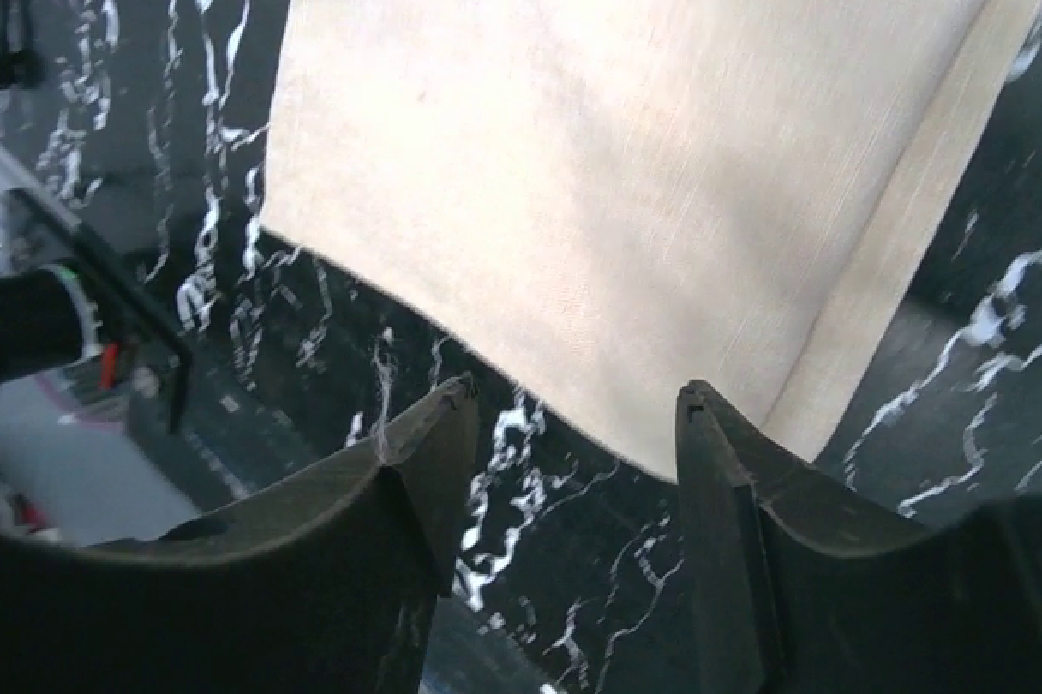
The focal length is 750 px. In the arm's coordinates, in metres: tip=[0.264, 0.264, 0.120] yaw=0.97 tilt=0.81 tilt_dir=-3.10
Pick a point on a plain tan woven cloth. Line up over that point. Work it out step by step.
Plain tan woven cloth: pixel (636, 93)
Spot straight below the gripper: (743, 300)
Gap right in the picture ≈ -0.038 m
Gap up in the picture ≈ 0.060 m
Picture right, in the arm's axes = (cos(yaw), sin(yaw)) = (cos(0.97), sin(0.97)) = (0.565, 0.825)
Picture up, in the arm's axes = (-sin(yaw), cos(yaw)) = (-0.825, 0.565)
Move = gap right × picture right + gap up × picture up = -0.038 × (0.565, 0.825) + 0.060 × (-0.825, 0.565) = (-0.071, 0.003) m
Goal = tip + move = (0.264, 0.264) + (-0.071, 0.003) = (0.193, 0.267) m
Distance to move = √((-0.071)² + 0.003²) = 0.071 m
Lined up before moving (within 0.02 m)? 0.071 ≥ 0.02, so no
